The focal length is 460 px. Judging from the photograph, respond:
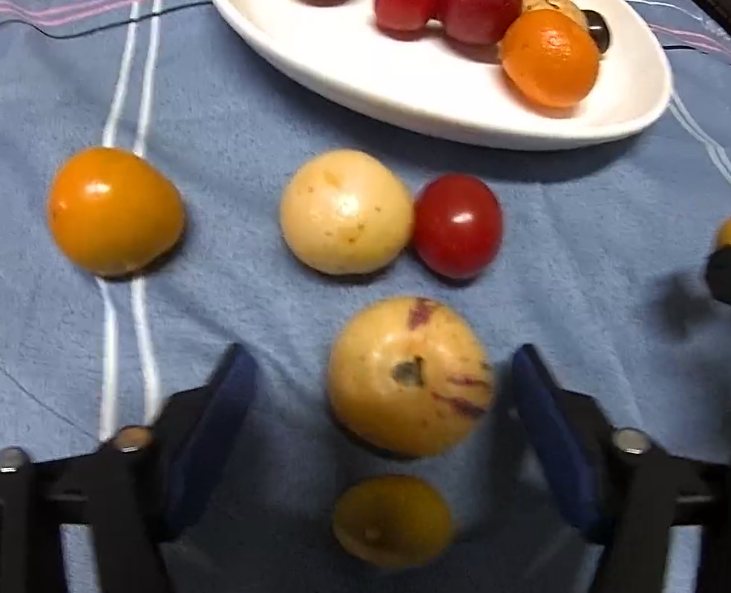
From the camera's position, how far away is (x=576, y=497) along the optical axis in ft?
0.234

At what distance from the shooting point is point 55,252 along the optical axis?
5.04 inches

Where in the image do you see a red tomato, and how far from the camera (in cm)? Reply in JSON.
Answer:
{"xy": [456, 224], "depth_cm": 12.7}

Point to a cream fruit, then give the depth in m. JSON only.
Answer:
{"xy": [344, 211], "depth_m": 0.118}

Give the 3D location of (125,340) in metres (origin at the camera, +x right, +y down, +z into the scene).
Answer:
(-0.070, 0.015, 0.120)

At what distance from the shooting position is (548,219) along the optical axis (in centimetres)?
16.2

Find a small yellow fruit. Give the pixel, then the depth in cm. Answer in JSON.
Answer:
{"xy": [392, 518], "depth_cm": 9.6}

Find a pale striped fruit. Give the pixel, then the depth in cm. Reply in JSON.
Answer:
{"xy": [408, 373], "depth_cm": 10.1}

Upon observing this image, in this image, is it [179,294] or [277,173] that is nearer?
[179,294]

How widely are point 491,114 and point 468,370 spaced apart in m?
0.125

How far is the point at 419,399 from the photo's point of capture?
10.0cm

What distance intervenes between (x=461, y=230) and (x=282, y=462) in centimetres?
8.1

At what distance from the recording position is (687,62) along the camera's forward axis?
0.799ft

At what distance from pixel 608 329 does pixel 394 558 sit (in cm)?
10.5

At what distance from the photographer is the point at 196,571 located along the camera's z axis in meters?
0.098

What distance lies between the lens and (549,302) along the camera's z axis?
14.6cm

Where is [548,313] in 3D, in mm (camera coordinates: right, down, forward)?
(61, 7, 144)

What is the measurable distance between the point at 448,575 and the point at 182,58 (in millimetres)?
223

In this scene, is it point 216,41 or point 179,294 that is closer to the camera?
point 179,294

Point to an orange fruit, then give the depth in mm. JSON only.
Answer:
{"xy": [113, 209], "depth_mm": 107}

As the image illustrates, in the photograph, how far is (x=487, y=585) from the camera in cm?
10.5

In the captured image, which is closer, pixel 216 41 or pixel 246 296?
pixel 246 296
